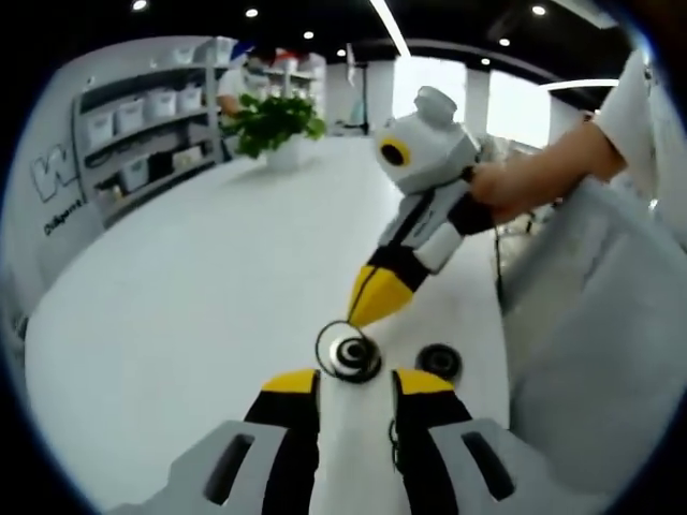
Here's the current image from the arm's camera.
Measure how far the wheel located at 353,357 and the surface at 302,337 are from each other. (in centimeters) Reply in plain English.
The 3D distance between the wheel located at 353,357 and the surface at 302,337 comes to 6.3 cm.
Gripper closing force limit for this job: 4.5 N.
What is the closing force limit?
The gripper's closing force limit is 4.5 N.
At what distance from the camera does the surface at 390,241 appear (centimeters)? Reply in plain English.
The surface at 390,241 is at a depth of 19.2 cm.
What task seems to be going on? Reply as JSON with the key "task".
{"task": "handling small round parts and a thin black ring on a table with hand-held grippers"}
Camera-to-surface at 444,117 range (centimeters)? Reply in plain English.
The z-distance from the camera to the surface at 444,117 is 13.6 cm.
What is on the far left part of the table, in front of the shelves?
It is a leafy green plant in a white pot.
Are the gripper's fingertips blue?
No, they're yellow.
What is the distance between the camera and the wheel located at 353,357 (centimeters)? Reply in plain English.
The distance between the lens and the wheel located at 353,357 is 17.1 cm.
